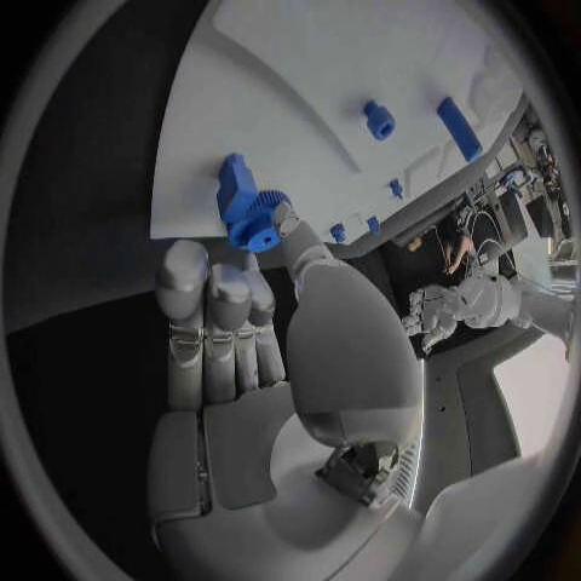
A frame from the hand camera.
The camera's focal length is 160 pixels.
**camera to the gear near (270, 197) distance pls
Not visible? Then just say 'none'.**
about 11 centimetres

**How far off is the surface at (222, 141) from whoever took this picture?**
about 6 centimetres

